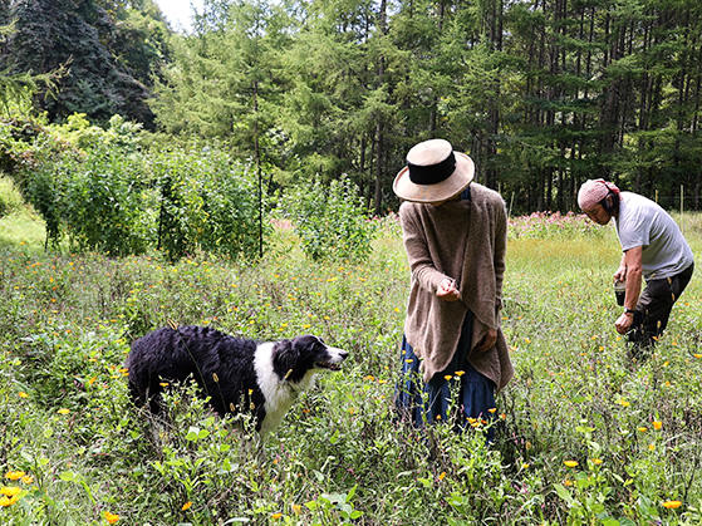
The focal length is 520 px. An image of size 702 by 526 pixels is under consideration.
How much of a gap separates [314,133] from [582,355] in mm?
20610

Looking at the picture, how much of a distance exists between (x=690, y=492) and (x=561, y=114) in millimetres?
31027

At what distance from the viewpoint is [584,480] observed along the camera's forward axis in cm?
172

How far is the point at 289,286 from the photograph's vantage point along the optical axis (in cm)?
588

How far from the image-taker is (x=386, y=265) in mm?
8348

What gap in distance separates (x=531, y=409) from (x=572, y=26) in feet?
96.6

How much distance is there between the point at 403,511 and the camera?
2.16m

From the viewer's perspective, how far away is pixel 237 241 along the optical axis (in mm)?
8995

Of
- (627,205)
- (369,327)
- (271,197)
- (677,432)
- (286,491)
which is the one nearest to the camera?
(286,491)

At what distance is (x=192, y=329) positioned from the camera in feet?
10.8

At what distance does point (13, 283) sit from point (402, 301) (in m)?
4.22

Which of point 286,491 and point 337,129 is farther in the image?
point 337,129

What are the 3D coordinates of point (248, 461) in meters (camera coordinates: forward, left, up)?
(2.27, 0.45, -0.87)

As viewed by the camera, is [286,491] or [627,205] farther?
[627,205]

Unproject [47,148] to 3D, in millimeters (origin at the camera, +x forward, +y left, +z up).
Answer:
(16220, 9537, 3584)

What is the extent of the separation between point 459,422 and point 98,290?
14.1 feet

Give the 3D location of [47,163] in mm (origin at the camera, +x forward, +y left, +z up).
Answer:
(11153, 6558, 2139)

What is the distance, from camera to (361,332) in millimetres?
4274

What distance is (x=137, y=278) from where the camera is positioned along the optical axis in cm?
625

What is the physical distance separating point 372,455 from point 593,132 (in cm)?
2541

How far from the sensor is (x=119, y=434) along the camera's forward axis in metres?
2.75

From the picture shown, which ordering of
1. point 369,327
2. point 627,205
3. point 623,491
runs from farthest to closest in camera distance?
point 369,327 → point 627,205 → point 623,491
